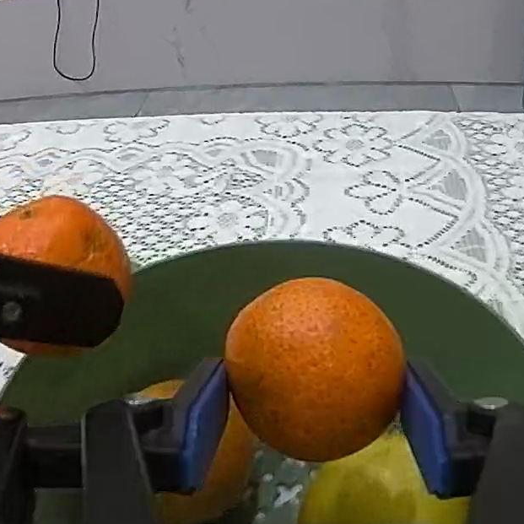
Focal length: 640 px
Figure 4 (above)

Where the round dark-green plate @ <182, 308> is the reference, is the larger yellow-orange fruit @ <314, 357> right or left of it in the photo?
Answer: Right.
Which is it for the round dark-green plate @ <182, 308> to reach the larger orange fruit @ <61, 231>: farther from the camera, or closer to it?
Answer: Closer.
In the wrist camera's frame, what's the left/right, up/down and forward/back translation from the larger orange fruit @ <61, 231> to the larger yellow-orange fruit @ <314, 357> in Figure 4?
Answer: Right 2.6 in, down 1.0 in and back 1.1 in.
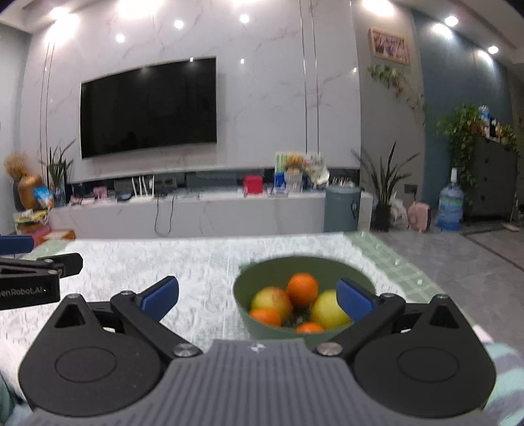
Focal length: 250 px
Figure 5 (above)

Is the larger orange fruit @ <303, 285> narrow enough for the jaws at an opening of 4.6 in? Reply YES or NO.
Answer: YES.
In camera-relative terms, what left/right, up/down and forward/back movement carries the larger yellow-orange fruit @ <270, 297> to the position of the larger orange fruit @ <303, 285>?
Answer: Right 1.8 in, up 0.7 in and back 0.1 in.
